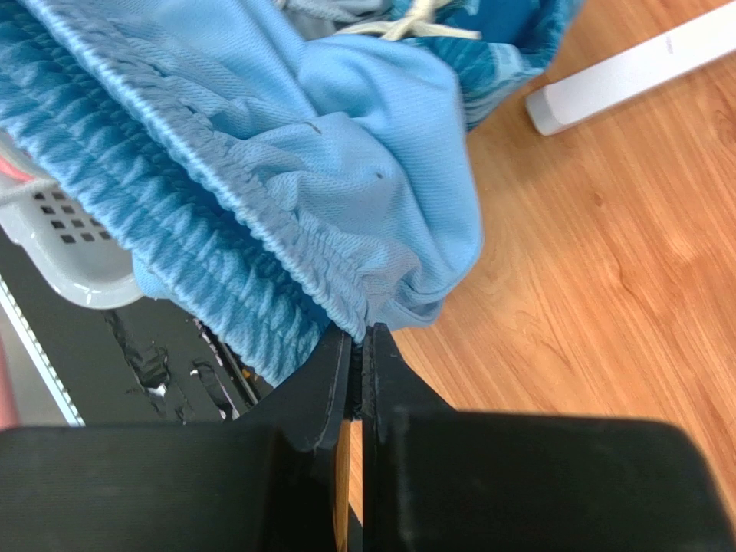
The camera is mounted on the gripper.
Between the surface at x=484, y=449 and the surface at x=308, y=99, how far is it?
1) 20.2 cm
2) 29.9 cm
1

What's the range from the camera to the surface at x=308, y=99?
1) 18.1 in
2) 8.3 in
2

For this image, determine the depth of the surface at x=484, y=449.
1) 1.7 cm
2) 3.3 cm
2

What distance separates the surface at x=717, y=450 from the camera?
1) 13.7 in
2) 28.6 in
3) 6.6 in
1

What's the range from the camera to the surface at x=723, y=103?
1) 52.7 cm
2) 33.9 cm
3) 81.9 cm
2

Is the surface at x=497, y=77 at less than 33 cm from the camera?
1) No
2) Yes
2

